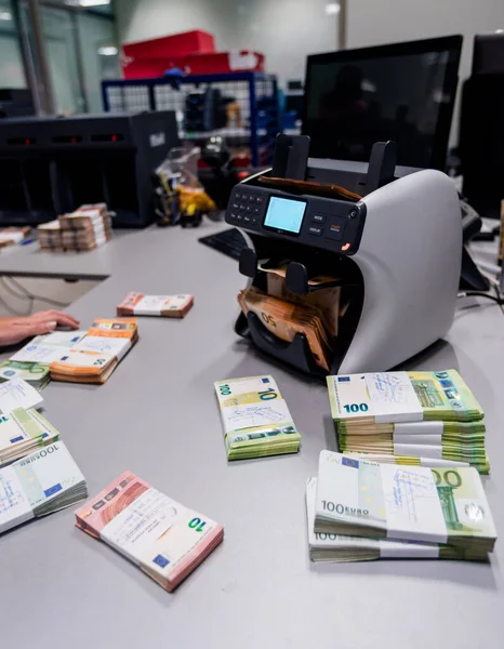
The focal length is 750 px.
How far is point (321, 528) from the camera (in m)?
0.666
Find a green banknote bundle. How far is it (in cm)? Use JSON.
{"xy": [373, 545], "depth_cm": 65.6}
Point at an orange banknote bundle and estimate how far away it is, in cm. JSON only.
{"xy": [96, 352], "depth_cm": 91.1}
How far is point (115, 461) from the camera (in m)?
0.761
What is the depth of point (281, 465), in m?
0.750
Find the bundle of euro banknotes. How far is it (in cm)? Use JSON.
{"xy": [395, 512], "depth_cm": 66.4}
